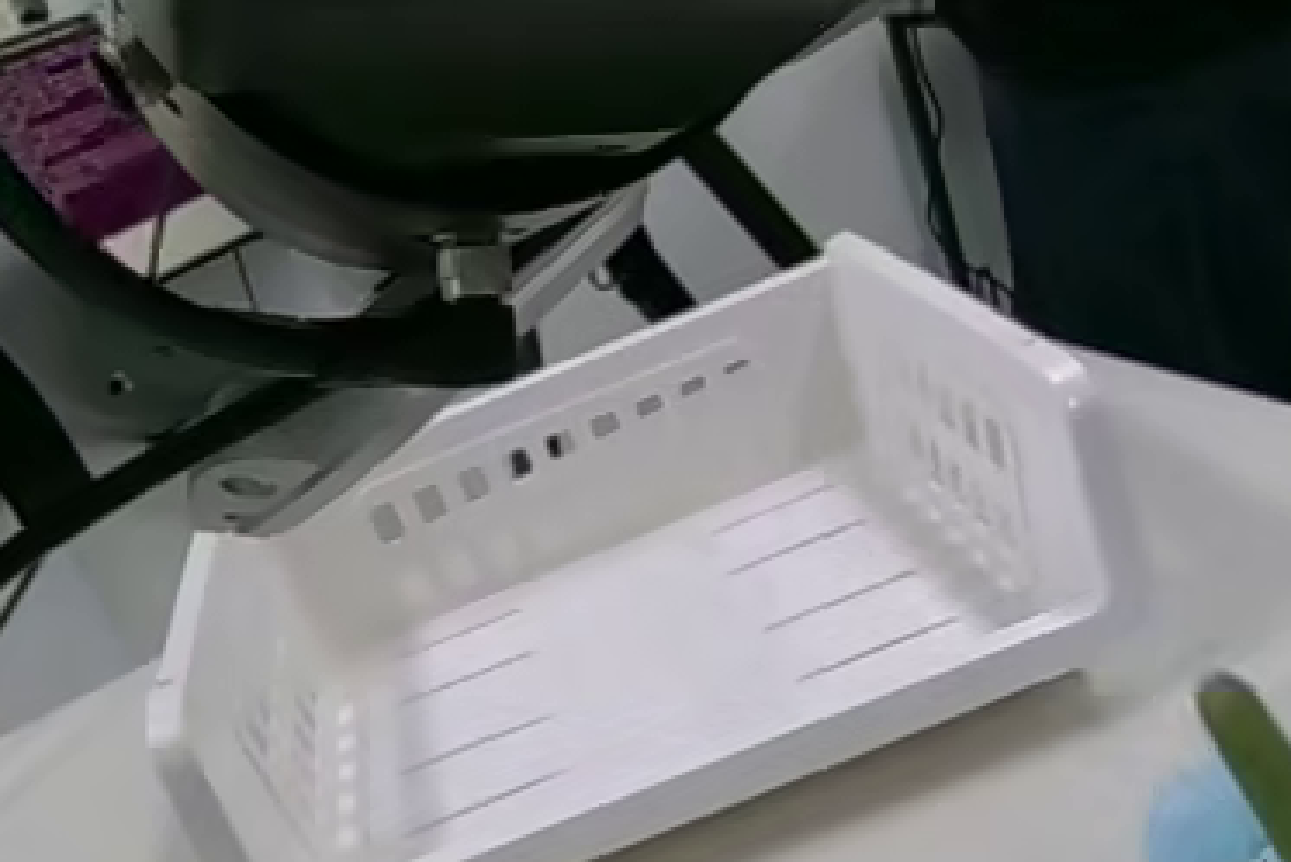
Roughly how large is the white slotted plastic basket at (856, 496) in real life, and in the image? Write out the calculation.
Actual size ~ 35.8 cm
Opposite edges: (163, 779), (1088, 398)
Size in the image = sqrt((1088 - 163)**2 + (779 - 398)**2) = 1000 px
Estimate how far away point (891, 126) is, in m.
2.256
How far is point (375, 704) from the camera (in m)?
0.677
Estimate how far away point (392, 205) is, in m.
0.165
